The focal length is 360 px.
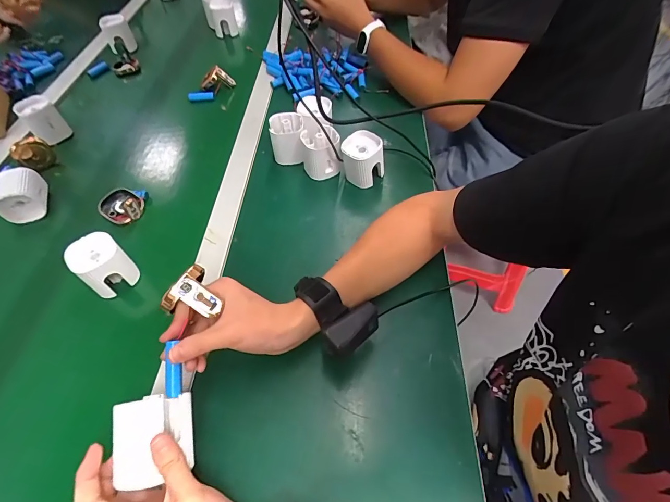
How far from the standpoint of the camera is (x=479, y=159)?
77.8 cm

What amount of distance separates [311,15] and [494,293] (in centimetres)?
99.2

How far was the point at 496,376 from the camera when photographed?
48.3 cm

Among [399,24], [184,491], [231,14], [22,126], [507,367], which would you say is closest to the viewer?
[184,491]

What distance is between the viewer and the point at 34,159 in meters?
0.609

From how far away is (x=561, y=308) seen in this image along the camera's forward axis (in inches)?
12.04

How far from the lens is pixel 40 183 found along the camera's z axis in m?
0.571

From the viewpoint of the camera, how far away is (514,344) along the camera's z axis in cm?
112.1

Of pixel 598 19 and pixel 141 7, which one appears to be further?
pixel 141 7

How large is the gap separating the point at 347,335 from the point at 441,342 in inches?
5.06

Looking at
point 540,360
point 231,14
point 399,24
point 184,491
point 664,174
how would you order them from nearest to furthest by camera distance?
1. point 664,174
2. point 184,491
3. point 540,360
4. point 231,14
5. point 399,24

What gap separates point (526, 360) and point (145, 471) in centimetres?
35.5

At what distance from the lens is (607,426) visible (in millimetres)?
239

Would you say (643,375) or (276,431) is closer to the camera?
(643,375)

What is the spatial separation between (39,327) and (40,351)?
0.037 m

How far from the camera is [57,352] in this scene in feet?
1.772

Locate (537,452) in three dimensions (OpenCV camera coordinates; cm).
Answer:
(17.9, 17.8, 31.5)

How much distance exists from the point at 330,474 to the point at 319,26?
3.212 feet

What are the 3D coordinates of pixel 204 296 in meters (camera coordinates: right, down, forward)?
(-0.121, 0.042, 0.331)

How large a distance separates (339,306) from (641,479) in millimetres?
253

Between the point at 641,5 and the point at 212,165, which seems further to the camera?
the point at 212,165

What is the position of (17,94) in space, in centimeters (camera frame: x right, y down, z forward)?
(-68.3, -33.7, 77.1)

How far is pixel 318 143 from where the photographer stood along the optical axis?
54.0cm
